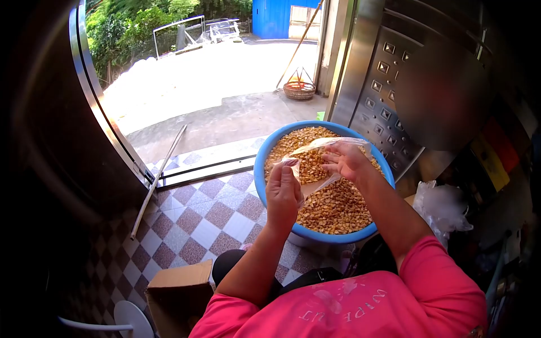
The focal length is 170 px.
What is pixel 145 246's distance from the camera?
724 millimetres

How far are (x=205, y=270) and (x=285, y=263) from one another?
0.42 meters

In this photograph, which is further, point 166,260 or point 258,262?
point 166,260

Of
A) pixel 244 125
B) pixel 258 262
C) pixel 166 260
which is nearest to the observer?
pixel 258 262

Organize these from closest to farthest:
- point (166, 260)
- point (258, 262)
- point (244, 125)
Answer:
point (258, 262), point (166, 260), point (244, 125)

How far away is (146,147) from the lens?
60.27 inches

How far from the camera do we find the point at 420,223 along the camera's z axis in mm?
247

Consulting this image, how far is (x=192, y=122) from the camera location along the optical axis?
1.75 meters

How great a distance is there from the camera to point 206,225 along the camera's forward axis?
871mm

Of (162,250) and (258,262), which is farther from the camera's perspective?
(162,250)

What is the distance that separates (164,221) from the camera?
33.74 inches

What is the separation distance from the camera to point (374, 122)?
725mm

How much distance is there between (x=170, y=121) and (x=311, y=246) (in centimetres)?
210.9

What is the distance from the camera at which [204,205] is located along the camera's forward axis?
3.108 feet

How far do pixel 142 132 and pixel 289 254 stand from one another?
2.26m

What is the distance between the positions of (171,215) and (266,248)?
2.867 ft

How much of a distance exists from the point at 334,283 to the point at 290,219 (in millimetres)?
159

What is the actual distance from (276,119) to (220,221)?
1268mm

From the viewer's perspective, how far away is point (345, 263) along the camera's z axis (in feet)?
2.55

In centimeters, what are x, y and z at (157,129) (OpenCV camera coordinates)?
(-151.8, -54.6, 168.8)

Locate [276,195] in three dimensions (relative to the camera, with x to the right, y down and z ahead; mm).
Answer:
(-7, 38, 300)

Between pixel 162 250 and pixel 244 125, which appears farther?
pixel 244 125

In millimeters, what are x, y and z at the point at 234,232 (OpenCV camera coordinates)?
(-241, 316, 862)
